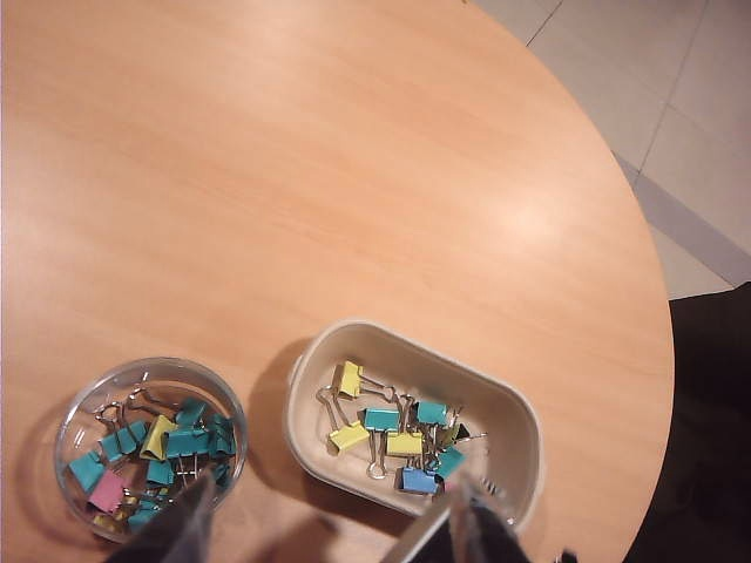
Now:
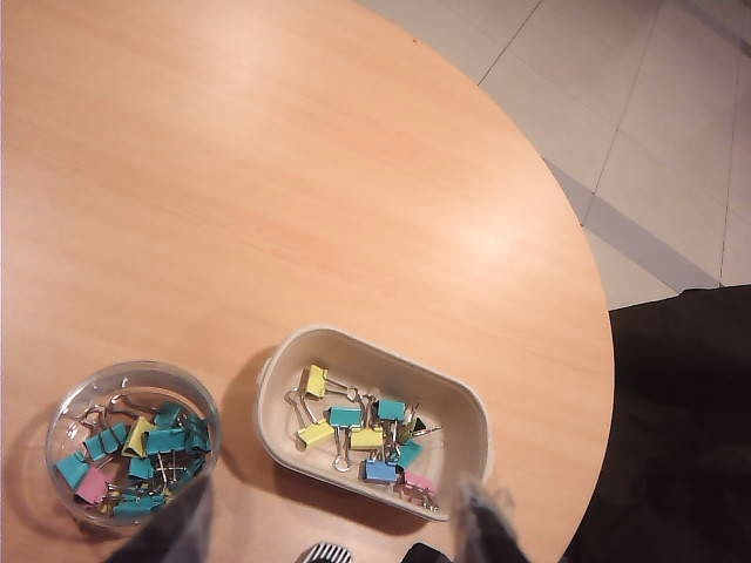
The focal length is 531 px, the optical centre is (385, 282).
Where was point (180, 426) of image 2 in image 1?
[202, 428]
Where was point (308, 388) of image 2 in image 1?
[341, 387]
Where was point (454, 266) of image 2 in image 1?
[502, 254]
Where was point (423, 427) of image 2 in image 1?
[466, 434]
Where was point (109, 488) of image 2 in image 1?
[126, 494]
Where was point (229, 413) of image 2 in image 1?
[256, 412]
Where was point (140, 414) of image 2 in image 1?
[160, 411]
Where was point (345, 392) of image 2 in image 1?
[381, 391]
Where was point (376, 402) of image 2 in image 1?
[415, 404]
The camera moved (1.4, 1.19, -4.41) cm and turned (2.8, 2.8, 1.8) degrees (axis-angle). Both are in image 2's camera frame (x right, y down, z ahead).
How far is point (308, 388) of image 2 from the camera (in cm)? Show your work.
In image 1: (341, 387)
Lens distortion: small
With the camera's turn undone = (341, 387) rotated by (-2.8, -2.8, -1.8) degrees = (318, 417)
Shift in y = 417 - 388 = 29 px
Pixels from centre = 417 - 282 = 135 px
Depth = (focal length · move down - pixels from centre · move ahead) / shift = (531 · 1.19 - 135 · (-4.41)) / 29 = (631.89 - (-595.35)) / 29 = 1227.24 / 29 = 42.3 cm
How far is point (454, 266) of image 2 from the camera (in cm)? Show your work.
In image 1: (502, 254)
Lens distortion: small
With the camera's turn undone = (502, 254) rotated by (-2.8, -2.8, -1.8) degrees = (474, 277)
Shift in x = 474 - 454 = 20 px
Pixels from centre = 474 - 385 = 89 px
Depth = (focal length · move right - pixels from centre · move ahead) / shift = (531 · 1.4 - 89 · (-4.41)) / 20 = (743.4 - (-392.49)) / 20 = 1135.89 / 20 = 56.8 cm
